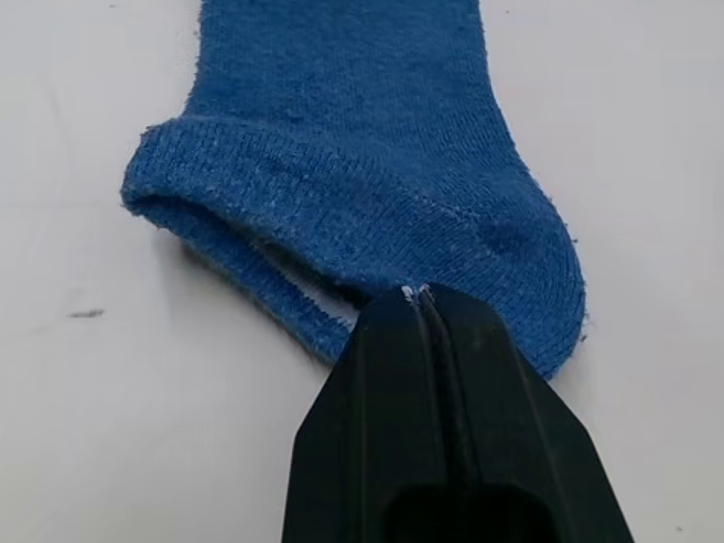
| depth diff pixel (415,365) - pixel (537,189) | -6.0 centimeters |
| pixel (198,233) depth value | 10.5 centimeters |
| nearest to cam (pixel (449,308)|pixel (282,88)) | pixel (449,308) |
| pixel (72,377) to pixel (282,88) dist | 7.5 centimeters |
